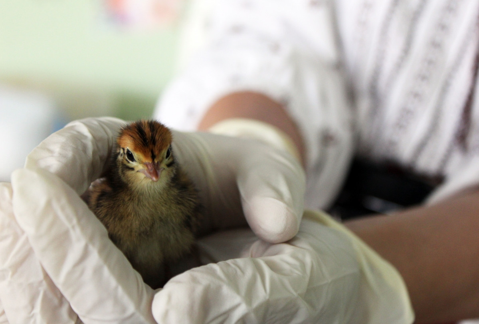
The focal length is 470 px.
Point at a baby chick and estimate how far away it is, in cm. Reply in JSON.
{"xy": [147, 199], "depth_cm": 17.0}
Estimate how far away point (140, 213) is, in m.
0.166
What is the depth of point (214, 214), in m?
0.202
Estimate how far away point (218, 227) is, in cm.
20.5
